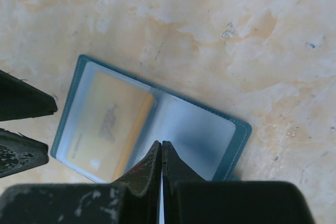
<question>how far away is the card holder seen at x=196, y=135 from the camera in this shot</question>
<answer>About 16.1cm</answer>
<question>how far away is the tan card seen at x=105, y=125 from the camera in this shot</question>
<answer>About 17.6cm</answer>
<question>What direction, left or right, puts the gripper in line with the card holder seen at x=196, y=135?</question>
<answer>Right</answer>
